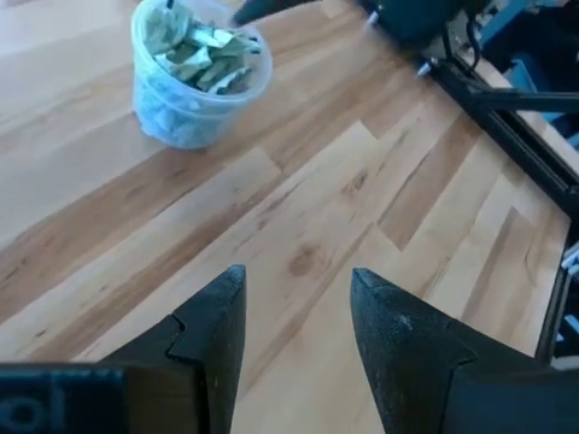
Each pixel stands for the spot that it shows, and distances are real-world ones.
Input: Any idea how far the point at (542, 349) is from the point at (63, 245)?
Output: 485 mm.
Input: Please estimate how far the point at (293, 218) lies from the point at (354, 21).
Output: 363 mm.
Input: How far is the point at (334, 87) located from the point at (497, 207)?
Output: 265 mm.
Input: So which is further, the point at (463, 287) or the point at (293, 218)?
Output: The point at (463, 287).
